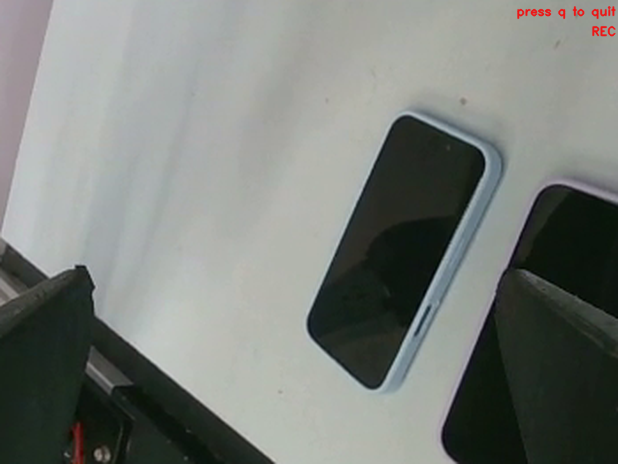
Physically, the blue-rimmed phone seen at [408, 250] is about six inches in length.
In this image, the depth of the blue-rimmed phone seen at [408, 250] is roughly fifteen inches.
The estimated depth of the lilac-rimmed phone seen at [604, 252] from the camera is twelve inches.
